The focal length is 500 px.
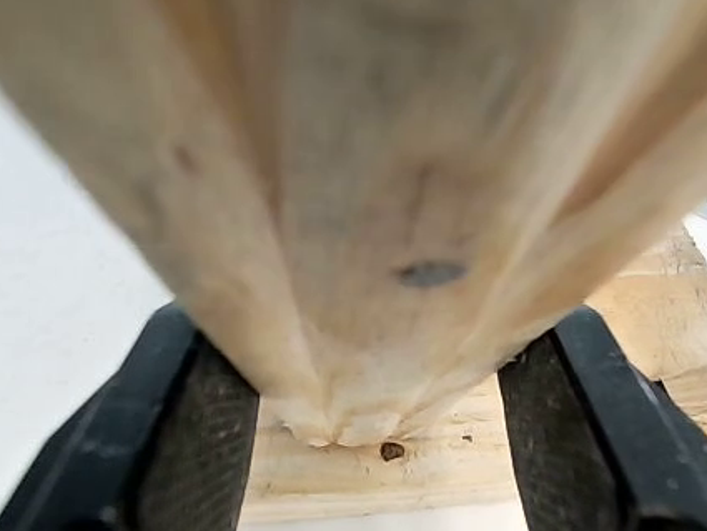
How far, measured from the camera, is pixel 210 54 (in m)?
0.042

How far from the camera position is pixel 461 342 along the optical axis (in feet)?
0.221

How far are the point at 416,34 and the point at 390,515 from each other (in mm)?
137

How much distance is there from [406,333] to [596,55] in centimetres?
3.8

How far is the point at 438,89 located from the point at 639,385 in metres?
0.045

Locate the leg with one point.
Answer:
(330, 155)

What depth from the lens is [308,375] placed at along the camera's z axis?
7.3cm

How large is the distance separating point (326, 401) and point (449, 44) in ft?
0.197

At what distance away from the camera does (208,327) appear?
0.212 feet

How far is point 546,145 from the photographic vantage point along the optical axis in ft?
0.159

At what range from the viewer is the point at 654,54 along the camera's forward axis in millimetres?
42

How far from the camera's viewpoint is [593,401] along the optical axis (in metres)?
0.060

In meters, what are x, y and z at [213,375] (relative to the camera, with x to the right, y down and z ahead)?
(-0.018, 0.015, 0.067)

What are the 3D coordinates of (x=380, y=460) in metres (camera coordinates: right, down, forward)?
(0.007, 0.054, 0.139)

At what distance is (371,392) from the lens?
0.261 ft
